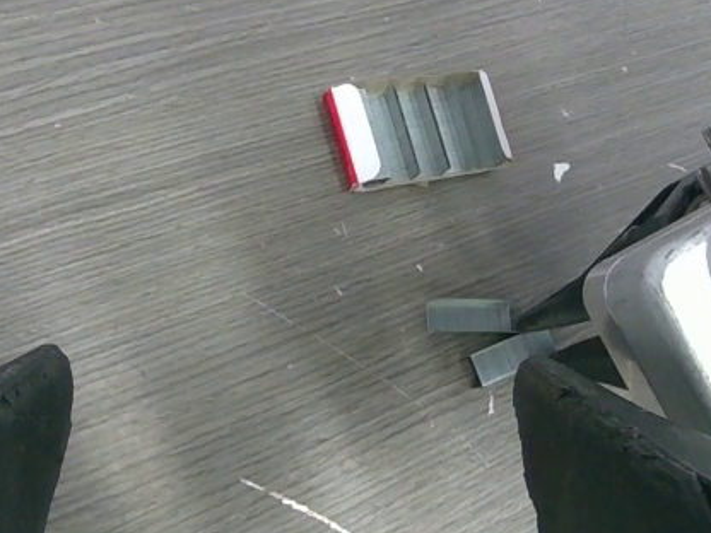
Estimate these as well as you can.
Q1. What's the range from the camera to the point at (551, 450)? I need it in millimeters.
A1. Around 128 mm.

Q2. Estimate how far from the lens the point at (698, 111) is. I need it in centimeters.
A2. About 35.8 cm from the camera.

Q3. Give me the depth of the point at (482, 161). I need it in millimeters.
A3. Looks like 294 mm.

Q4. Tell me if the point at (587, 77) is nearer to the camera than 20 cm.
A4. no

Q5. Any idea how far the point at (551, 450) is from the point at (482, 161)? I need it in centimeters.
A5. Somewhere around 18.2 cm.

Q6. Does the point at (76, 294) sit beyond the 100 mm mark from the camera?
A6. yes

